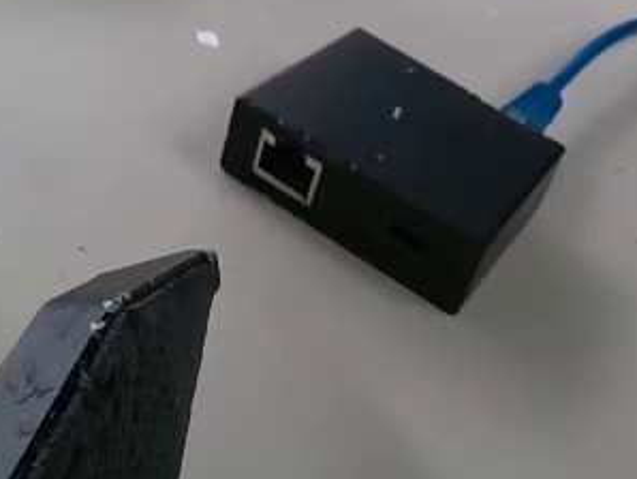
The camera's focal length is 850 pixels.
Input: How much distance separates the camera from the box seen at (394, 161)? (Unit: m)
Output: 0.157
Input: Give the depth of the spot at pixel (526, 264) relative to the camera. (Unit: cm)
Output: 17.5
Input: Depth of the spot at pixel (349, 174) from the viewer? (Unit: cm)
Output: 15.4
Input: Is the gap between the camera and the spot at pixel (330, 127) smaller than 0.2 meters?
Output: yes
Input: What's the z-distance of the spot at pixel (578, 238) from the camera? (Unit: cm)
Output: 18.5
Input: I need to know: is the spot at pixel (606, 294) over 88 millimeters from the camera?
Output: yes
